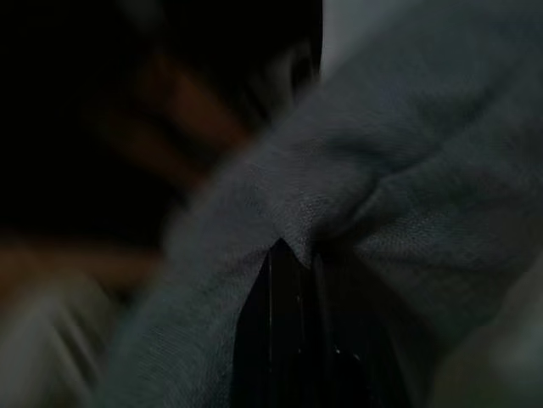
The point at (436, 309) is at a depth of ten centimetres.
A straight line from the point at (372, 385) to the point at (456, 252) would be six centimetres long.
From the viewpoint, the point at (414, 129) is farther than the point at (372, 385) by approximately four centimetres.
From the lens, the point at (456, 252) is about ten centimetres away.
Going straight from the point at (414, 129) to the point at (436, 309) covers five centimetres.
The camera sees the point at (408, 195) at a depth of ten centimetres.
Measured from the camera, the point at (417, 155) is ten centimetres away.
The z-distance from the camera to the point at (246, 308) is eight centimetres.
